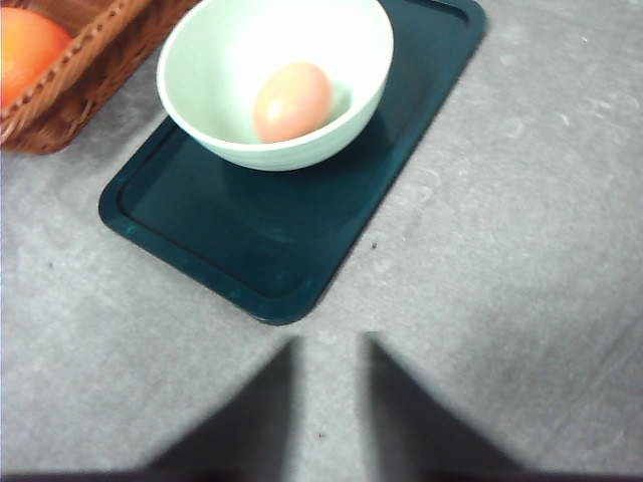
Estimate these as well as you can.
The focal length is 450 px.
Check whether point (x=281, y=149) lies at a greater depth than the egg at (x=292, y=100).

No.

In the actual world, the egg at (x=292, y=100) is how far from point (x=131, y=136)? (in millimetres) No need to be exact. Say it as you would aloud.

One hundred thirty-eight millimetres.

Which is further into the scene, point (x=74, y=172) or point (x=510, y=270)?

Point (x=74, y=172).

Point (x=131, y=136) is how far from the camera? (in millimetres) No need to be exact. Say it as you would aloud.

Three hundred twenty-seven millimetres.

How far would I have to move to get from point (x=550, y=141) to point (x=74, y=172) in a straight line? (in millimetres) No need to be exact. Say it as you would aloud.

Three hundred sixteen millimetres.

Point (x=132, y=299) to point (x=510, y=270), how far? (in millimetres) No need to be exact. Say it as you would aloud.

Two hundred twenty millimetres.

